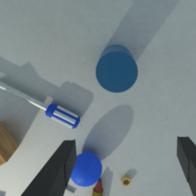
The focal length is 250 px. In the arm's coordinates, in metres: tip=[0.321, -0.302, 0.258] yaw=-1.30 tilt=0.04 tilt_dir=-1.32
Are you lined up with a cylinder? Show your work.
Cylinder: pixel (116, 69)
Going straight down, the gripper lands at: (120, 83)
Offset right in the image ≈ -0.005 m
Offset up in the image ≈ 0.033 m
Image right, in the arm's axes = (cos(yaw), sin(yaw)) = (cos(-1.30), sin(-1.30)) = (0.267, -0.964)
Image up, in the arm's axes = (-sin(yaw), cos(yaw)) = (0.964, 0.267)
Move = offset right × image right + offset up × image up = -0.005 × (0.267, -0.964) + 0.033 × (0.964, 0.267) = (0.030, 0.014) m
New position = tip + move = (0.321, -0.302) + (0.030, 0.014) = (0.351, -0.288) m
Length of the move = √(0.030² + 0.014²) = 0.033 m
Lined up (within 0.02 m)? 0.033 ≥ 0.02, so no
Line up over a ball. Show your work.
Ball: pixel (86, 169)
Going straight down, the gripper lands at: (120, 83)
Offset right in the image ≈ -0.046 m
Offset up in the image ≈ -0.097 m
Image right, in the arm's axes = (cos(yaw), sin(yaw)) = (cos(-1.30), sin(-1.30)) = (0.267, -0.964)
Image up, in the arm's axes = (-sin(yaw), cos(yaw)) = (0.964, 0.267)
Move = offset right × image right + offset up × image up = -0.046 × (0.267, -0.964) + (-0.097) × (0.964, 0.267) = (-0.106, 0.018) m
New position = tip + move = (0.321, -0.302) + (-0.106, 0.018) = (0.215, -0.284) m
Length of the move = √((-0.106)² + 0.018²) = 0.108 m
Lined up before the move (within 0.02 m)? 0.108 ≥ 0.02, so no
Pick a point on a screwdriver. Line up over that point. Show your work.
Screwdriver: pixel (50, 109)
Going straight down, the gripper lands at: (120, 83)
Offset right in the image ≈ -0.088 m
Offset up in the image ≈ -0.025 m
Image right, in the arm's axes = (cos(yaw), sin(yaw)) = (cos(-1.30), sin(-1.30)) = (0.267, -0.964)
Image up, in the arm's axes = (-sin(yaw), cos(yaw)) = (0.964, 0.267)
Move = offset right × image right + offset up × image up = -0.088 × (0.267, -0.964) + (-0.025) × (0.964, 0.267) = (-0.048, 0.078) m
New position = tip + move = (0.321, -0.302) + (-0.048, 0.078) = (0.273, -0.224) m
Length of the move = √((-0.048)² + 0.078²) = 0.092 m
Lined up before the move (within 0.02 m)? 0.092 ≥ 0.02, so no
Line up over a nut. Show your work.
Nut: pixel (126, 183)
Going straight down, the gripper lands at: (120, 83)
Offset right in the image ≈ 0.004 m
Offset up in the image ≈ -0.146 m
Image right, in the arm's axes = (cos(yaw), sin(yaw)) = (cos(-1.30), sin(-1.30)) = (0.267, -0.964)
Image up, in the arm's axes = (-sin(yaw), cos(yaw)) = (0.964, 0.267)
Move = offset right × image right + offset up × image up = 0.004 × (0.267, -0.964) + (-0.146) × (0.964, 0.267) = (-0.140, -0.043) m
New position = tip + move = (0.321, -0.302) + (-0.140, -0.043) = (0.181, -0.345) m
Length of the move = √((-0.140)² + (-0.043)²) = 0.146 m
Lined up before the move (within 0.02 m)? 0.146 ≥ 0.02, so no
